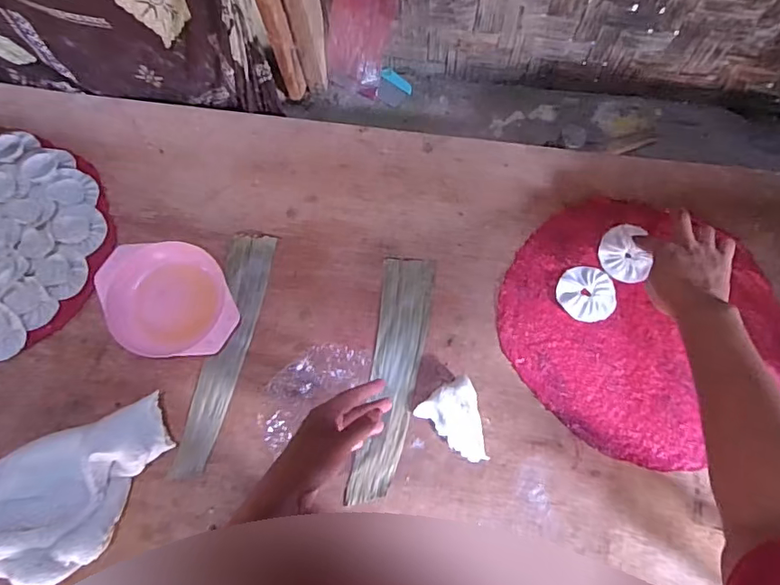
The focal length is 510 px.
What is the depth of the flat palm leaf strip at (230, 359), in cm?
64.7
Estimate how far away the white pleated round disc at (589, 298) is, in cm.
66.2
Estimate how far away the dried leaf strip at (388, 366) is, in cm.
63.3
